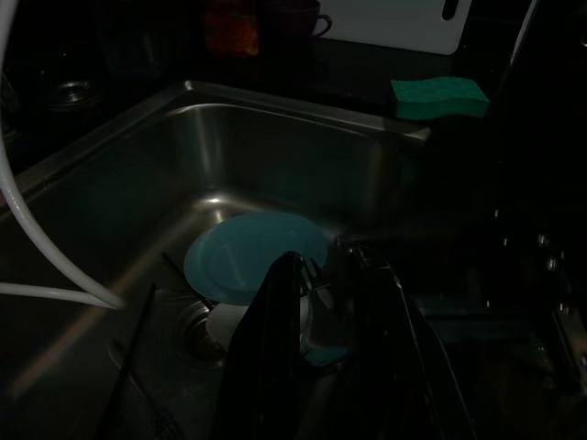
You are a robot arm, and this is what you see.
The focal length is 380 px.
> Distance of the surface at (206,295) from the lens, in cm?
Roughly 49.4 centimeters from the viewpoint.
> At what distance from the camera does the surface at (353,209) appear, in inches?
The depth is 22.3 inches.
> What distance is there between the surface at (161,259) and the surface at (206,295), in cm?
11.3 centimeters or so.
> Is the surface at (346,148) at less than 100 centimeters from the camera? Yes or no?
Yes
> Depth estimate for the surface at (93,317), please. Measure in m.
It's about 0.475 meters away.
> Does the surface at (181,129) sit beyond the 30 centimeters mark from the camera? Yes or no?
Yes
